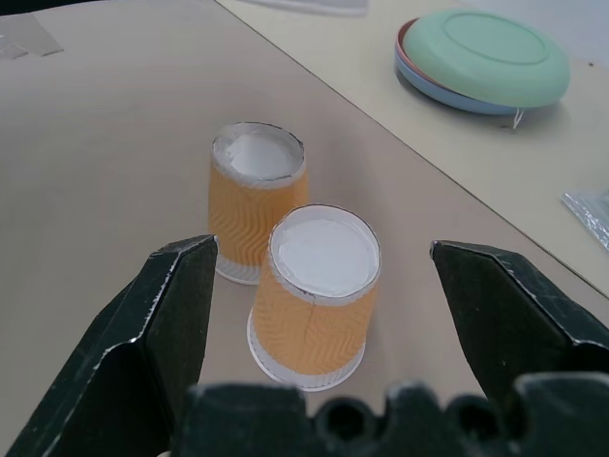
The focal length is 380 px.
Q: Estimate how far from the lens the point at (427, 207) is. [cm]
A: 32.5 cm.
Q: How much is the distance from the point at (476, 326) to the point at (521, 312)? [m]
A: 0.014 m.
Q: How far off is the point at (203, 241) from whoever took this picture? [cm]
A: 9.0 cm.
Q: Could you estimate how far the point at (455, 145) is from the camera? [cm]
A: 39.3 cm.
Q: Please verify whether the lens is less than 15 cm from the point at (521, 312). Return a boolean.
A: True
